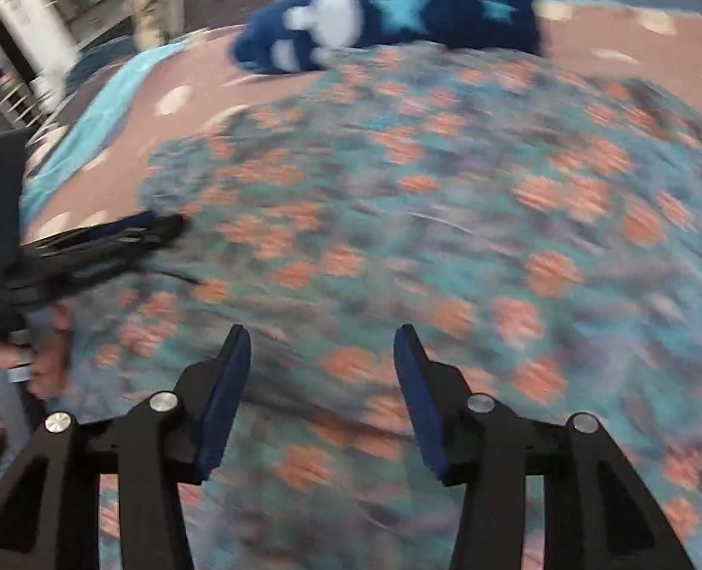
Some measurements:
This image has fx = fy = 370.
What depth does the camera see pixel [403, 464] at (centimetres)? Its depth is about 11.6 centimetres.
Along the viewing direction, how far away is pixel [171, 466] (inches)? Looks like 2.5 inches.
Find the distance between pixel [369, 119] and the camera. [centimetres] Roughly 23.5 centimetres.
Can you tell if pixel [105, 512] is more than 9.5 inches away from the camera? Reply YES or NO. NO
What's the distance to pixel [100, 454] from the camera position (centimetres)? Roughly 6.2 centimetres from the viewpoint.
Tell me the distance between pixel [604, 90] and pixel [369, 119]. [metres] Close to 0.167 metres.
